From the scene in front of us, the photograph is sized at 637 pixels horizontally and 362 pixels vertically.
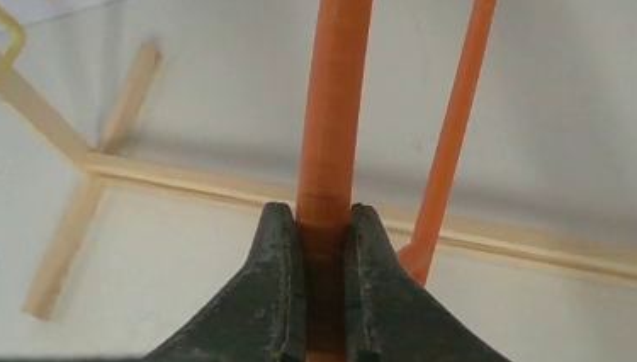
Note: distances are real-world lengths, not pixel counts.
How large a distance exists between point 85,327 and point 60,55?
29.9cm

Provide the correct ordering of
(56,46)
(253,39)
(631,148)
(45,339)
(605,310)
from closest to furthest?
(605,310) < (631,148) < (45,339) < (253,39) < (56,46)

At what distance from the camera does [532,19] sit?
2.145 ft

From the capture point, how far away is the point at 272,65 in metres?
0.696

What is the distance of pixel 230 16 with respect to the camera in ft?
2.413

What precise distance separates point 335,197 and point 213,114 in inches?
22.56

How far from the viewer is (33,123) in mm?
579

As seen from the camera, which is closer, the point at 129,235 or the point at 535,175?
the point at 535,175

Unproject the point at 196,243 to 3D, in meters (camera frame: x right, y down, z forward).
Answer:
(-0.104, 0.053, 0.634)

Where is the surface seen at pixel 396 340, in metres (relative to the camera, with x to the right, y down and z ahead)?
(0.009, 0.018, 0.082)

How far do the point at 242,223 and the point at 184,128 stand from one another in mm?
119

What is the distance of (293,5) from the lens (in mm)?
723

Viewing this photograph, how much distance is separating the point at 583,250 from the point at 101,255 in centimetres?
40.2

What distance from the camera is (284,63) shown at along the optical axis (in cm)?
69.5

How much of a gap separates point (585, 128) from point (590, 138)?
1.0cm

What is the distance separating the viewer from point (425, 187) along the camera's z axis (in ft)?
1.985

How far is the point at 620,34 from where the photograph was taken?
2.056 feet

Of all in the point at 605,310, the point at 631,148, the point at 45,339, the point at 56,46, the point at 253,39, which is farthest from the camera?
the point at 56,46

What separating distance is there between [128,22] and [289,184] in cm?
27.6

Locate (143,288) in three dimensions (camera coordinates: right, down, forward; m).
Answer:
(-0.147, 0.089, 0.628)

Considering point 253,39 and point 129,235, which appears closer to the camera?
point 129,235

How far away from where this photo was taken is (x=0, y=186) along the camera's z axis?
712 millimetres

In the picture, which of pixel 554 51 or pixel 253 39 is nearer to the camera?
pixel 554 51
